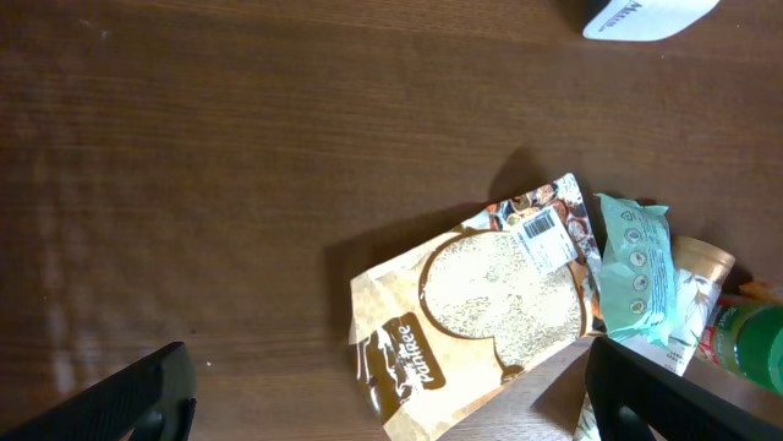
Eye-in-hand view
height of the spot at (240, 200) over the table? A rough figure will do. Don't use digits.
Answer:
Zero centimetres.
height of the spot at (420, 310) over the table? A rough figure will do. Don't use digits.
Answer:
Two centimetres.
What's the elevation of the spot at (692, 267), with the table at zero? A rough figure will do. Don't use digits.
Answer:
Four centimetres.
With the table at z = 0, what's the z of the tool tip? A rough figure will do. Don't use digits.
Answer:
Twenty-three centimetres.
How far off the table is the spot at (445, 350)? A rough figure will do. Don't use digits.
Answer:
Two centimetres.
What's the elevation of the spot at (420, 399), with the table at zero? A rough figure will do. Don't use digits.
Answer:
Two centimetres.
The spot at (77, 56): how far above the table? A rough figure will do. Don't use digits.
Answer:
Zero centimetres.
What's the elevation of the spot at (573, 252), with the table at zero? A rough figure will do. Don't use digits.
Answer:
Two centimetres.
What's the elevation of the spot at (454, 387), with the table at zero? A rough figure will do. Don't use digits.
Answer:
Two centimetres.
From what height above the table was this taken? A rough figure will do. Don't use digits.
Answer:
Thirty-three centimetres.
